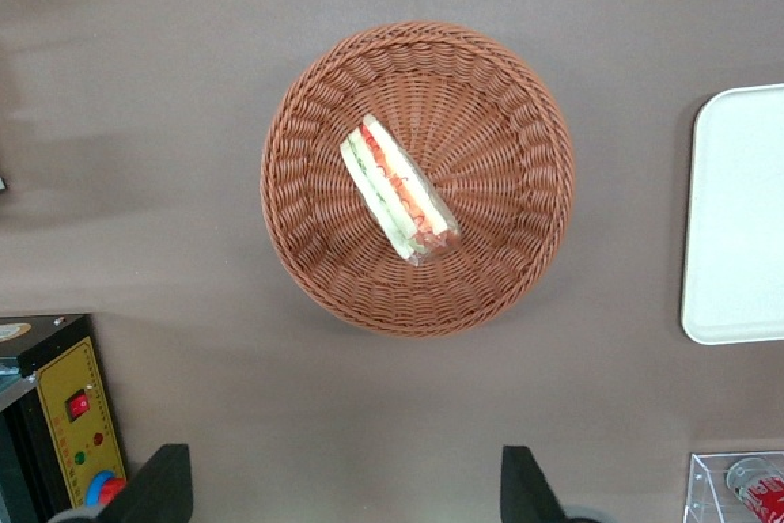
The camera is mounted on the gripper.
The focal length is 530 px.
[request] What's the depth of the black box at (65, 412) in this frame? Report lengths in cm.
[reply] Around 54.7 cm
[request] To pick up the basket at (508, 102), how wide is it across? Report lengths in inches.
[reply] Around 11.4 in
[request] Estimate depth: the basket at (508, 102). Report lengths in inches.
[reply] Around 19.3 in
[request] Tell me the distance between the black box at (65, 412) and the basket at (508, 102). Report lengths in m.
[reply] Around 0.546 m
